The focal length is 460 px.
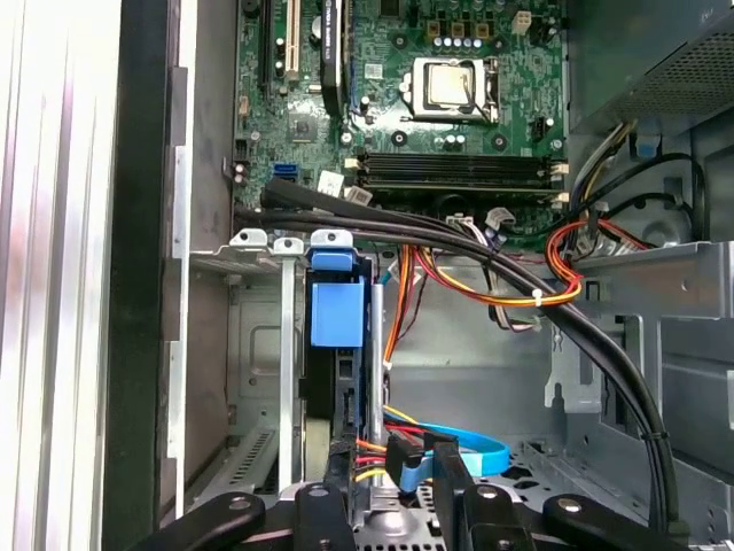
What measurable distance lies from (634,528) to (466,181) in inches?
10.47

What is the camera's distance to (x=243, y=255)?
212mm

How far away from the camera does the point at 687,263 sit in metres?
0.21

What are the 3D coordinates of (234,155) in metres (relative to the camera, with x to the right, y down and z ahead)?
(-0.094, -0.089, 0.321)

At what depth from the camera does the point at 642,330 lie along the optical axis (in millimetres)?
246

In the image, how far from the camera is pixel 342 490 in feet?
0.37

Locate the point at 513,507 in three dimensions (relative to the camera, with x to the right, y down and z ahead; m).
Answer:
(0.033, 0.052, 0.103)

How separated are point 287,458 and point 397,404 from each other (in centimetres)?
16.4

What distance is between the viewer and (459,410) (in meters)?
0.34

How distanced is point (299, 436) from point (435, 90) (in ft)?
0.85

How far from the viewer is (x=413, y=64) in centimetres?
33.4

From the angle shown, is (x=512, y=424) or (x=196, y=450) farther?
(x=512, y=424)

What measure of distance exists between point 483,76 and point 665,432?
25.9 centimetres

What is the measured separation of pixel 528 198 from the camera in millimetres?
313

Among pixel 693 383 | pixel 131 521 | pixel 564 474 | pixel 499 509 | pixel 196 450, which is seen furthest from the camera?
pixel 564 474

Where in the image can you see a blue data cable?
[492,457]

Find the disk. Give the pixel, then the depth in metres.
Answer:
(337, 317), 0.186 metres

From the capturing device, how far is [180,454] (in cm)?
17.2

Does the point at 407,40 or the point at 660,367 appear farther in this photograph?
the point at 407,40
